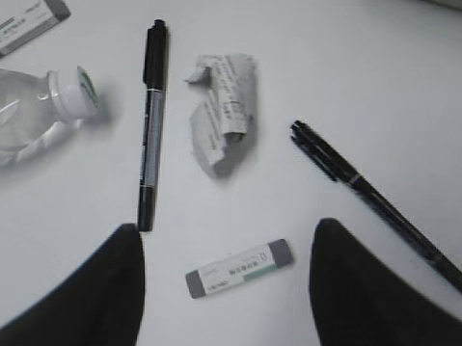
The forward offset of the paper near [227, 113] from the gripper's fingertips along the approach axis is 5.8 inches.
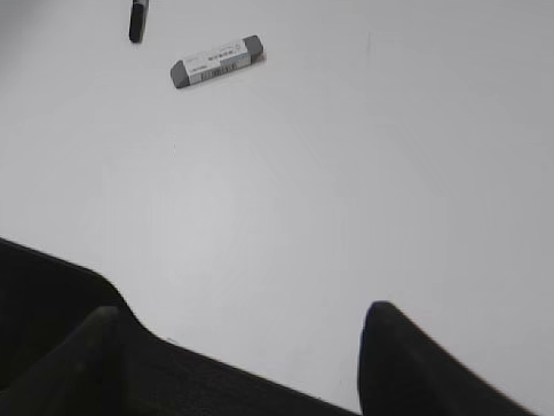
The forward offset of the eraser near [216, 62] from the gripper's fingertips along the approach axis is 11.4 inches.
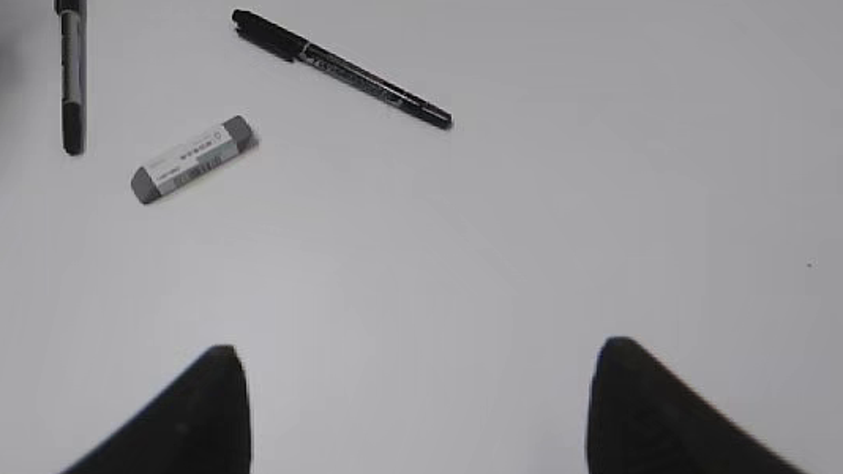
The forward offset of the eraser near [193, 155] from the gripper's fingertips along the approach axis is 10.7 inches.
